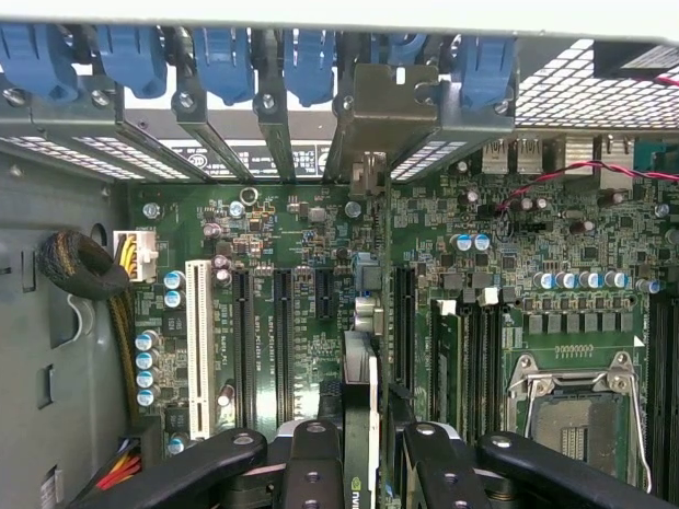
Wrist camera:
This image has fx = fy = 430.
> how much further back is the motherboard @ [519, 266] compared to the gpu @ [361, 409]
Around 10.1 cm.
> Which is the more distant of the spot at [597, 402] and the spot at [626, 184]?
The spot at [597, 402].
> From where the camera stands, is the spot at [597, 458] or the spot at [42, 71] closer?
The spot at [42, 71].
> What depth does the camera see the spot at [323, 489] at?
Around 7.8 cm.
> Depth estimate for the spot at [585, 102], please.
Around 15.5 cm.
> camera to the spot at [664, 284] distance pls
Around 23.3 cm.
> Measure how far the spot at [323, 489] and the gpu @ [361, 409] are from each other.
Around 5.0 cm.
